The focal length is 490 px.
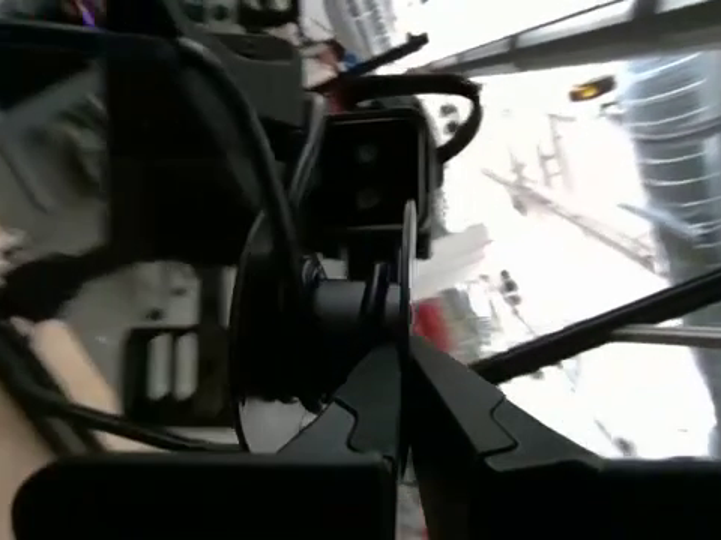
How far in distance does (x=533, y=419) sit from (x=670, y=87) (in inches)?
103.36

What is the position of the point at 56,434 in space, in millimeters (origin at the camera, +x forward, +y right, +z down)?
(703, -451, 244)

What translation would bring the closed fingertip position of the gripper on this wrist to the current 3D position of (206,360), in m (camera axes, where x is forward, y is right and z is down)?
(0.045, -0.057, 0.009)

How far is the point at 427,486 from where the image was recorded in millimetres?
80

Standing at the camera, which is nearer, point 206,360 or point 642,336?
point 206,360

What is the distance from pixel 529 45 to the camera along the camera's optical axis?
2.499m

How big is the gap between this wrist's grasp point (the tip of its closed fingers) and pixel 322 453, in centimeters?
5.4

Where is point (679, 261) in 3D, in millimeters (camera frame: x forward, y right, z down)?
(2491, 1624, -42)

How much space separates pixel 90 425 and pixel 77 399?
0.067 metres

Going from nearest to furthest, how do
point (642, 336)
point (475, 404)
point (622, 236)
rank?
point (475, 404) < point (642, 336) < point (622, 236)

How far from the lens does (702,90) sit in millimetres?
2111

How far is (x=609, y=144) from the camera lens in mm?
3230

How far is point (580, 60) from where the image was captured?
2.143 metres

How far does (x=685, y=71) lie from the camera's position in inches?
82.93

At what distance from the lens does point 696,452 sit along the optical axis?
3.093 metres

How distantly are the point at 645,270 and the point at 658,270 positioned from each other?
1.197 feet

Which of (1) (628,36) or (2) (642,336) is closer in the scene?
(2) (642,336)

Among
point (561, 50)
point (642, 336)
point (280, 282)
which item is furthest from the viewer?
point (561, 50)

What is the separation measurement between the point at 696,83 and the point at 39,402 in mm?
2581

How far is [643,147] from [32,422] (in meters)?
2.668

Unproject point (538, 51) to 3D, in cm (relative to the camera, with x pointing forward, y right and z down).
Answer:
(247.3, 89.9, -110.5)

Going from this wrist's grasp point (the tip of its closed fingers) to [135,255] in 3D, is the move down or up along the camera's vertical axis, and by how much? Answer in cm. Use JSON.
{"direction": "up", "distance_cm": 2.4}

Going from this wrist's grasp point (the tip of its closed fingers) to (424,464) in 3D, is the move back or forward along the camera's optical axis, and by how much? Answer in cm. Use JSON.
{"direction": "back", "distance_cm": 2.8}

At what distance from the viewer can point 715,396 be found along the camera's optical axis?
2.608 metres

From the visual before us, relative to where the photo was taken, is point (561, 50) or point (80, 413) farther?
point (561, 50)

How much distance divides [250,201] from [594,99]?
11.930ft

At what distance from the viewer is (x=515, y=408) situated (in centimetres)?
7.0
